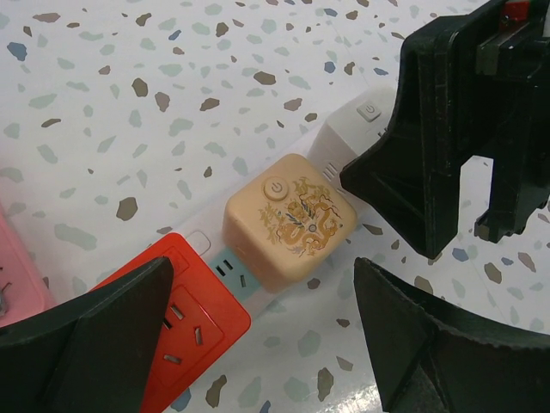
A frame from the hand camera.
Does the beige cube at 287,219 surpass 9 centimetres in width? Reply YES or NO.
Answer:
NO
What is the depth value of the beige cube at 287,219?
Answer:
172 millimetres
